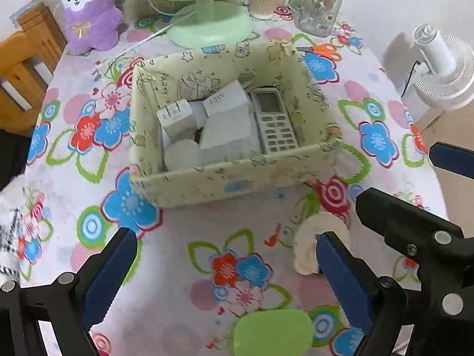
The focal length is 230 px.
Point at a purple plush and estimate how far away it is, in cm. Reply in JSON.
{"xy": [89, 3], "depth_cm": 29.9}
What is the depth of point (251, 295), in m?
0.231
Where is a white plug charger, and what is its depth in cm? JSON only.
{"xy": [175, 119], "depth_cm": 25.9}
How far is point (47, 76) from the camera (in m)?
0.493
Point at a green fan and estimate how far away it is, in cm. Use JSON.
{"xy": [200, 26], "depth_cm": 38.2}
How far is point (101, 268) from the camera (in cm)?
7.5
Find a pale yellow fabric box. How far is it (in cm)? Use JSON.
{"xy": [238, 181], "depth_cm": 21.4}
